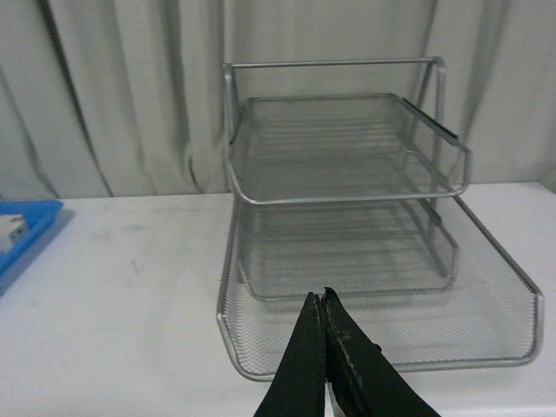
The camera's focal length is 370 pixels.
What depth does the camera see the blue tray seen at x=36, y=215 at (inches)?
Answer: 25.9 in
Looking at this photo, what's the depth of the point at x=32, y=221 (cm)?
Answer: 64.5 cm
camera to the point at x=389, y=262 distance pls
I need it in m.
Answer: 0.530 m
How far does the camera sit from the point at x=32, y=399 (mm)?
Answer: 360 mm
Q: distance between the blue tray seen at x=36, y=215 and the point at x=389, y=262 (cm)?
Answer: 61.4 cm
